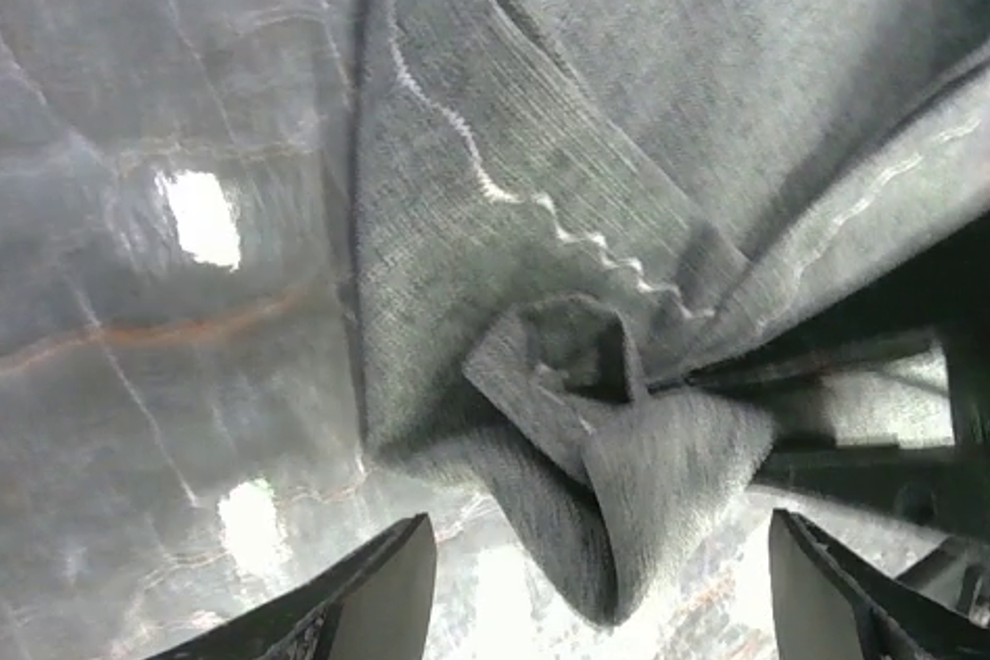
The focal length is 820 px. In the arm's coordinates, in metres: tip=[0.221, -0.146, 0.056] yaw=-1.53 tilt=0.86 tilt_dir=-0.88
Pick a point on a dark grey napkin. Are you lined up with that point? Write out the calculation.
Dark grey napkin: at (608, 113)
Spot straight below the gripper: (548, 505)
Gap right in the image ≈ 0.047 m
Gap up in the image ≈ 0.070 m
Image right, in the arm's axes = (cos(yaw), sin(yaw)) = (cos(-1.53), sin(-1.53)) = (0.041, -0.999)
Image up, in the arm's axes = (-sin(yaw), cos(yaw)) = (0.999, 0.041)
Move = gap right × image right + gap up × image up = 0.047 × (0.041, -0.999) + 0.070 × (0.999, 0.041) = (0.072, -0.044) m
New position = tip + move = (0.221, -0.146) + (0.072, -0.044) = (0.293, -0.190) m
Length of the move = √(0.072² + (-0.044)²) = 0.084 m
Lined up (within 0.02 m)? 0.084 ≥ 0.02, so no
